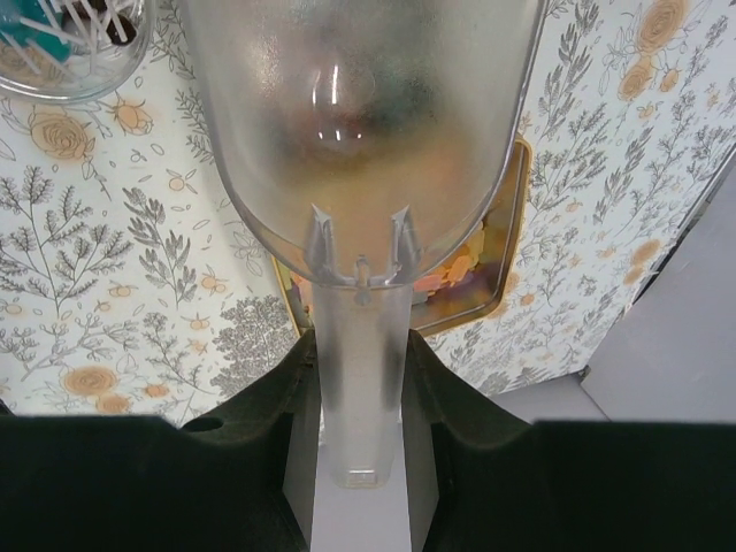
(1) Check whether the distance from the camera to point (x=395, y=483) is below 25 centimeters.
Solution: nope
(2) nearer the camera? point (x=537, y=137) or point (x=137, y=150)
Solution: point (x=137, y=150)
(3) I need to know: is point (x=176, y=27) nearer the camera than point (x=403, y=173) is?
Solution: nope
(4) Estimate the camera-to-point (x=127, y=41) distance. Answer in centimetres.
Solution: 21.9
